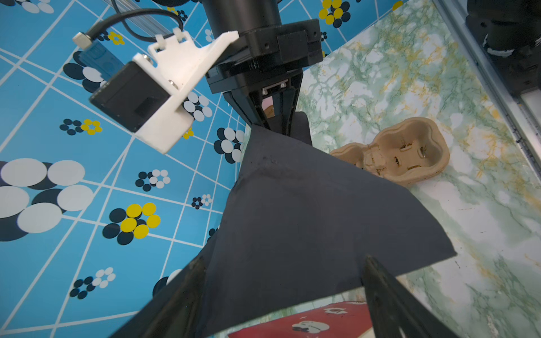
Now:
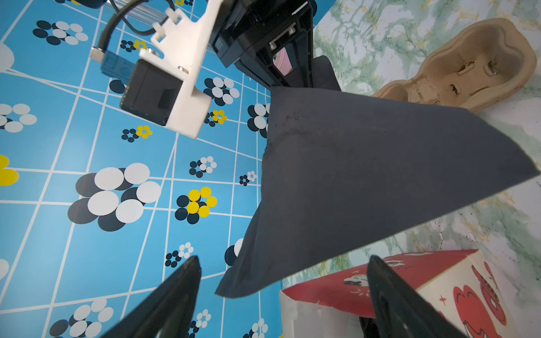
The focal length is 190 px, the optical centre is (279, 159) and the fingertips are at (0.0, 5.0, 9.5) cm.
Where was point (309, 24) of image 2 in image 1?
[298, 84]
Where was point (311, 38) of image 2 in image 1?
[297, 95]
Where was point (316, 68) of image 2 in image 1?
[296, 121]
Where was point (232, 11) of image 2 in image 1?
[237, 52]
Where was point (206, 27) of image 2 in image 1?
[211, 58]
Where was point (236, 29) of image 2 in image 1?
[235, 67]
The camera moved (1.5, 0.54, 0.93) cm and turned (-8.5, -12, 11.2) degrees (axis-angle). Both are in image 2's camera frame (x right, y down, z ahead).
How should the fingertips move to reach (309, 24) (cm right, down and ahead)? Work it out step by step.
Same point in image 1: (298, 84)
Lens distortion: small, but non-square pixels can throw off triangulation
Depth by eye ≈ 15.5 cm
Right of the camera ≈ 2.5 cm
Down from the camera ≈ -10.3 cm
Offset = (right, down, depth) - fingertips = (2.5, -10.3, 15.5) - (0.0, 5.0, 9.5) = (2.5, -15.3, 6.0) cm
Between the fingers? no
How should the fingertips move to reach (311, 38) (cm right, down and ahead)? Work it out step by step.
Same point in image 1: (297, 95)
Lens distortion: small, but non-square pixels can throw off triangulation
Depth by eye ≈ 16.0 cm
Right of the camera ≈ 2.7 cm
Down from the camera ≈ -9.5 cm
Offset = (right, down, depth) - fingertips = (2.7, -9.5, 16.0) - (0.0, 5.0, 9.5) = (2.7, -14.5, 6.5) cm
Between the fingers? no
